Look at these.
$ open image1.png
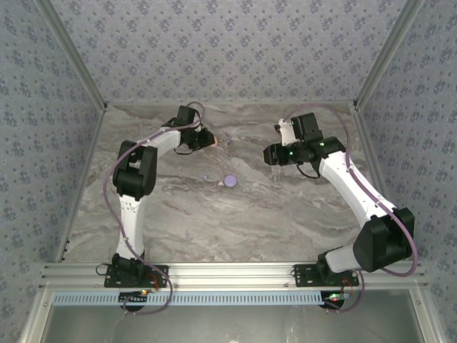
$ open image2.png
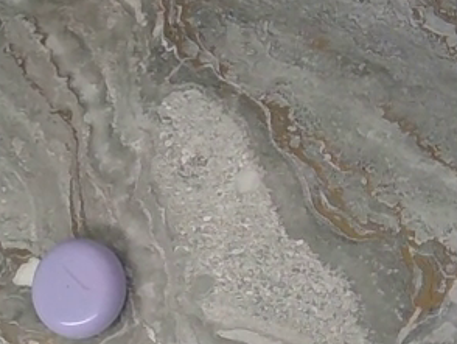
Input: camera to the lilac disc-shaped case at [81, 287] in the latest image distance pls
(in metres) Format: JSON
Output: {"estimate_m": 0.294}
